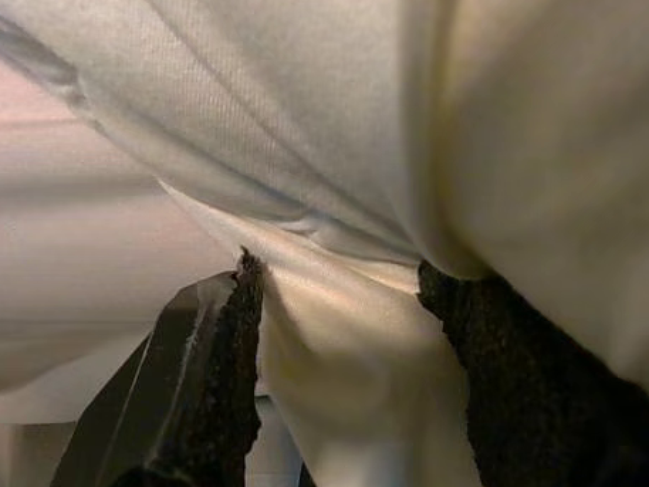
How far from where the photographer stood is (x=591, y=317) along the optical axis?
2.48 inches

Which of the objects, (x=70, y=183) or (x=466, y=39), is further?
(x=70, y=183)

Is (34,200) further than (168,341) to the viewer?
Yes

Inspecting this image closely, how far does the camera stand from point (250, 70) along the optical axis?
59 mm

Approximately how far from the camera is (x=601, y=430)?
5.9 centimetres

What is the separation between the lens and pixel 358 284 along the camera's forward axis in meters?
0.100

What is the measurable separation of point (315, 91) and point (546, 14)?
0.025m

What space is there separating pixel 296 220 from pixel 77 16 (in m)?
0.045

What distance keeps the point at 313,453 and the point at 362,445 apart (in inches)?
0.40

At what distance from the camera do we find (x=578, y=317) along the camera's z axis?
0.211ft

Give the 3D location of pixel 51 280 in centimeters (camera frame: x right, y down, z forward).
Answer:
(-5.9, 0.8, 12.1)

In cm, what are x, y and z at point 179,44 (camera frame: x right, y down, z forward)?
(-1.6, -2.1, 6.1)

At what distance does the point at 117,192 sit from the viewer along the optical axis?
107 mm

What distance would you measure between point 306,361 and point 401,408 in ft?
0.062

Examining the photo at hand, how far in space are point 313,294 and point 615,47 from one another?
6.1 centimetres

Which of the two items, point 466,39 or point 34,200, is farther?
point 34,200

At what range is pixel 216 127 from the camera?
0.067m

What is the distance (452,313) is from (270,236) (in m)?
0.032

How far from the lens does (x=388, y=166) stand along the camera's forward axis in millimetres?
60

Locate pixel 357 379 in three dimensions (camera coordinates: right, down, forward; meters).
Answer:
(0.006, 0.024, 0.104)

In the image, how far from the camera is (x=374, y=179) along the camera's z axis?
0.210 feet
